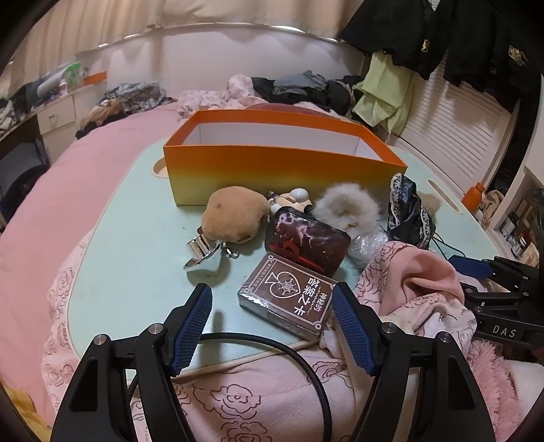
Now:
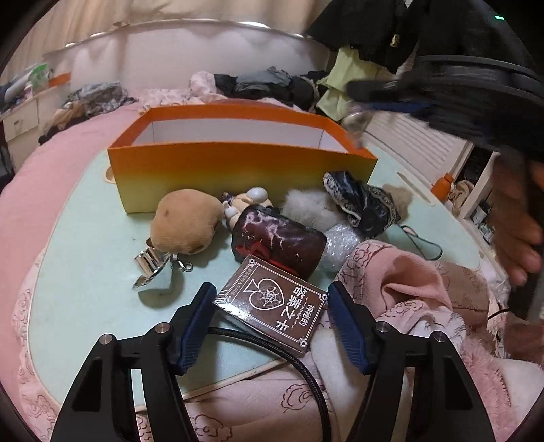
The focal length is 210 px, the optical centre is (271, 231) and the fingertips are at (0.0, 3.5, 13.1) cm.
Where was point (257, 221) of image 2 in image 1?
[288, 221]
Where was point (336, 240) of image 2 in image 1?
[369, 240]
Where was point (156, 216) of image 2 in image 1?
[208, 208]
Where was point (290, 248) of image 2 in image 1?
[317, 246]
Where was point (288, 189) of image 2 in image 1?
[324, 191]
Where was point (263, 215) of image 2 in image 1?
[294, 216]
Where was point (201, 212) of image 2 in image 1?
[250, 206]
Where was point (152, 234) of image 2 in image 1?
[204, 223]
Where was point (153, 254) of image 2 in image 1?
[205, 240]
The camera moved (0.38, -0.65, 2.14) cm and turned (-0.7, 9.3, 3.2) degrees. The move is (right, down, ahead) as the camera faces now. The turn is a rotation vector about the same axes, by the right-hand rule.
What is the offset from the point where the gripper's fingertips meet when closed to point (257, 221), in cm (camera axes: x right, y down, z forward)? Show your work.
In image 1: (288, 221)
Lens distortion: small
Corrected for the turn = (288, 221) rotated by (0.7, -9.3, -3.2) degrees = (253, 218)
Parallax in x = 253 − 257 = -4 px, too small to triangulate
Estimated depth ≈ 12.9 cm
Right of the camera = (x − centre x) × depth ÷ focal length = (257 − 271) × 12.9 ÷ 210 = -0.9 cm
Down from the camera = (y − centre y) × depth ÷ focal length = (221 − 231) × 12.9 ÷ 210 = -0.6 cm
Offset = (right, down, depth) − fingertips = (-0.9, -0.6, 12.9) − (0.0, 3.5, 13.1) = (-0.9, -4.1, -0.2) cm
Between the fingers? no
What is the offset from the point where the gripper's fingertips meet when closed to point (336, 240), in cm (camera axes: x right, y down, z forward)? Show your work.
In image 1: (369, 240)
Lens distortion: small
Corrected for the turn = (369, 240) rotated by (0.7, -9.3, -3.2) degrees = (330, 233)
Parallax in y = 233 − 240 = -7 px, too small to triangulate
Estimated depth ≈ 14.1 cm
Right of the camera = (x − centre x) × depth ÷ focal length = (336 − 271) × 14.1 ÷ 210 = 4.4 cm
Down from the camera = (y − centre y) × depth ÷ focal length = (240 − 231) × 14.1 ÷ 210 = 0.6 cm
Offset = (right, down, depth) − fingertips = (4.4, 0.6, 14.1) − (0.0, 3.5, 13.1) = (4.4, -2.9, 1.0) cm
Between the fingers? no
